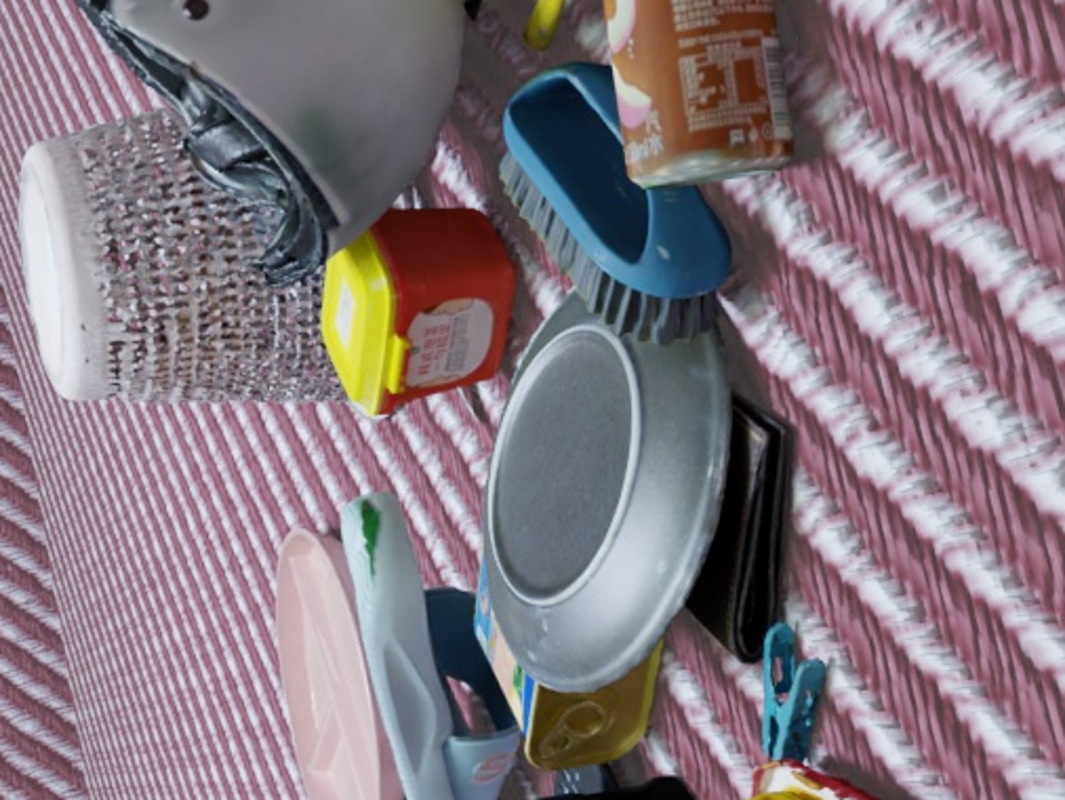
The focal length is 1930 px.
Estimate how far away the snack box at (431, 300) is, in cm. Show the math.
Opposite edges: (390, 209), (390, 413)
Real size across the line of sight ≈ 9.9 cm
Apparent size = 413 − 209 = 204 px
Distance from the camera = focal length × real size / apparent size = 1930 × 9.9 / 204 = 93.7 cm
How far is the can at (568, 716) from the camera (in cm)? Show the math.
Opposite edges: (479, 573), (637, 745)
Real size across the line of sight ≈ 10.3 cm
Apparent size = √((637 − 479)² + (745 − 573)²) = 234 px
Distance from the camera = focal length × real size / apparent size = 1930 × 10.3 / 234 = 85.0 cm
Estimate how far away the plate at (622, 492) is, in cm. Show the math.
Opposite edges: (640, 341), (551, 689)
Real size across the line of sight ≈ 14.3 cm
Apparent size = √((640 − 551)² + (689 − 341)²) = 359 px
Distance from the camera = focal length × real size / apparent size = 1930 × 14.3 / 359 = 76.9 cm
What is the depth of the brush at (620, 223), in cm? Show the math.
Opposite edges: (521, 87), (704, 330)
Real size across the line of sight ≈ 11.6 cm
Apparent size = √((704 − 521)² + (330 − 87)²) = 304 px
Distance from the camera = focal length × real size / apparent size = 1930 × 11.6 / 304 = 73.6 cm
